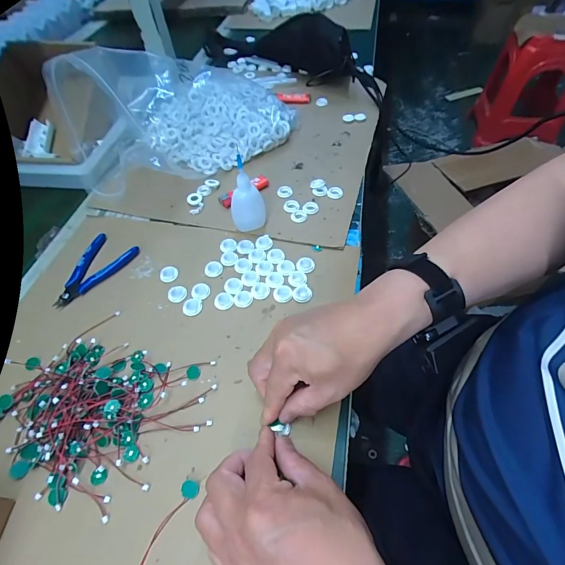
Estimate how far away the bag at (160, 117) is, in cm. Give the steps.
Edge pixels: (43, 75), (295, 124)
Real size ≈ 41.8 cm
Apparent size = √((295 − 43)² + (124 − 75)²) = 257 px
Focal length ≈ 340 px
Depth = focal length × real size / apparent size = 340 × 41.8 / 257 = 55.3 cm
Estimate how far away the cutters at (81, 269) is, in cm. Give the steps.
Edge pixels: (59, 307), (134, 246)
Real size ≈ 12.6 cm
Apparent size = √((134 − 59)² + (307 − 246)²) = 97 px
Depth = focal length × real size / apparent size = 340 × 12.6 / 97 = 44.2 cm
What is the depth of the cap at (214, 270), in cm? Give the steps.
Edge pixels: (204, 269), (223, 269)
Real size ≈ 2.4 cm
Apparent size = 223 − 204 = 19 px
Depth = focal length × real size / apparent size = 340 × 2.4 / 19 = 42.9 cm
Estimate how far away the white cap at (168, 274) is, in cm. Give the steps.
Edge pixels: (159, 274), (178, 274)
Real size ≈ 2.5 cm
Apparent size = 178 − 159 = 19 px
Depth = focal length × real size / apparent size = 340 × 2.5 / 19 = 44.7 cm
